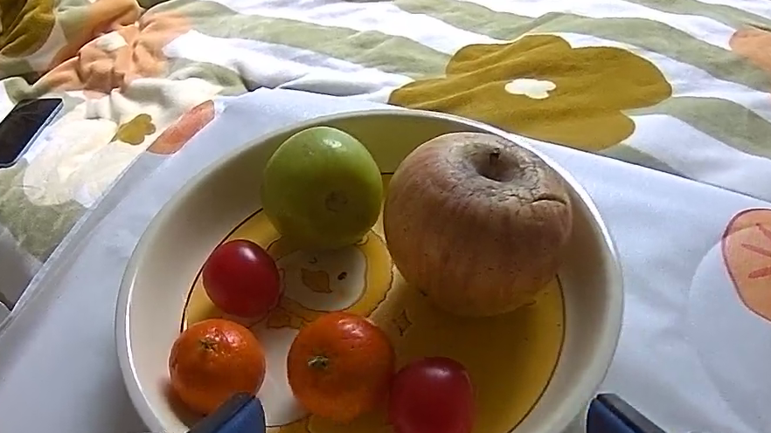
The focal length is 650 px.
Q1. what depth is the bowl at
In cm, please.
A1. 24.6cm

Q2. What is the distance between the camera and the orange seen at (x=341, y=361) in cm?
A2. 22.1cm

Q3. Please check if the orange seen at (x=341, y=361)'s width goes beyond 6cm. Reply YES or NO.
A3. NO

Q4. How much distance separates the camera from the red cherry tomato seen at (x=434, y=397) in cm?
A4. 21.5cm

